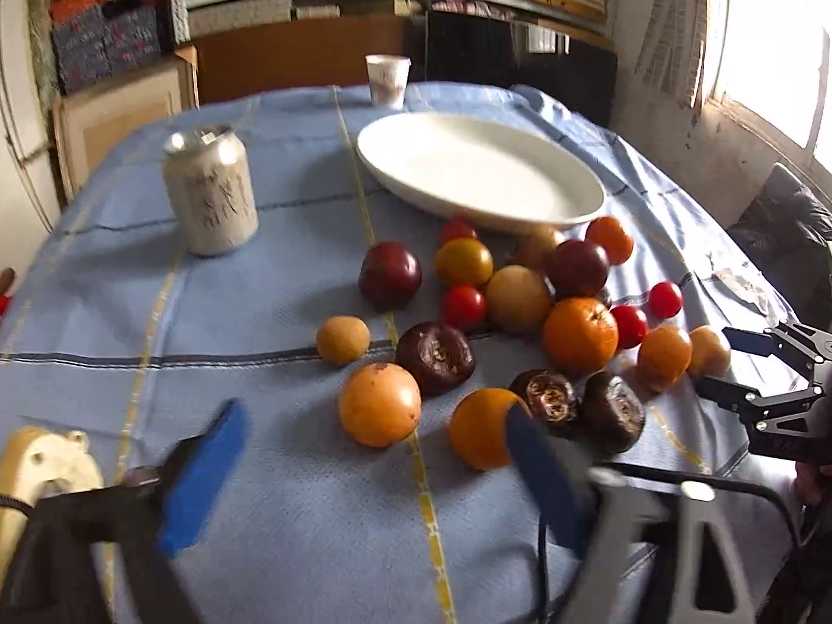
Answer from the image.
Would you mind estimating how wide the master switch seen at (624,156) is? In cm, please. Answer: This image doesn't seem to have a master switch in it.
Locate a pale orange fruit with one point. Answer: (380,405)
